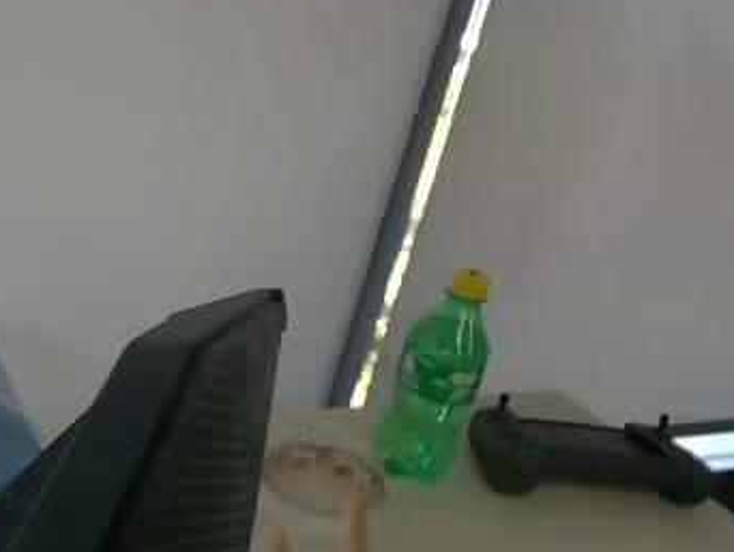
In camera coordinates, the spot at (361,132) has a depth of 0.918 meters.
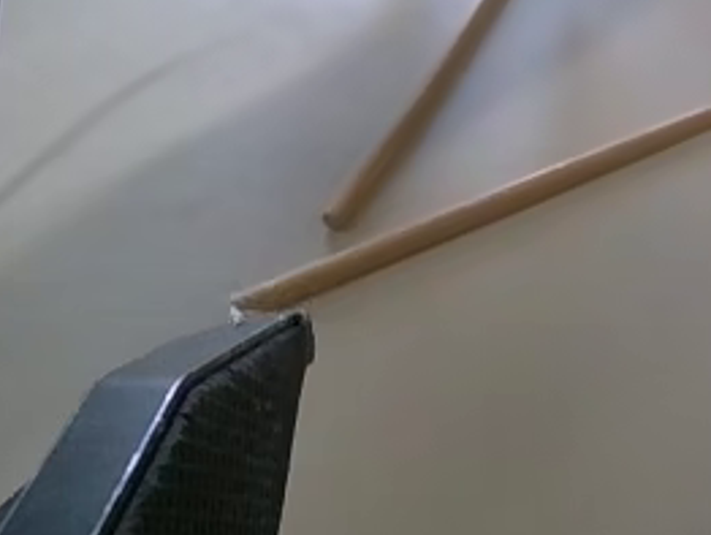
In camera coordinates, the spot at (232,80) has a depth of 0.418 meters.
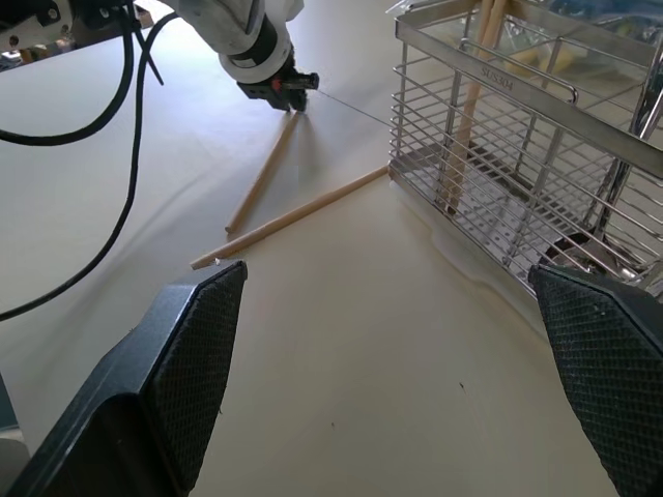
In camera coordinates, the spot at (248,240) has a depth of 0.329 meters.
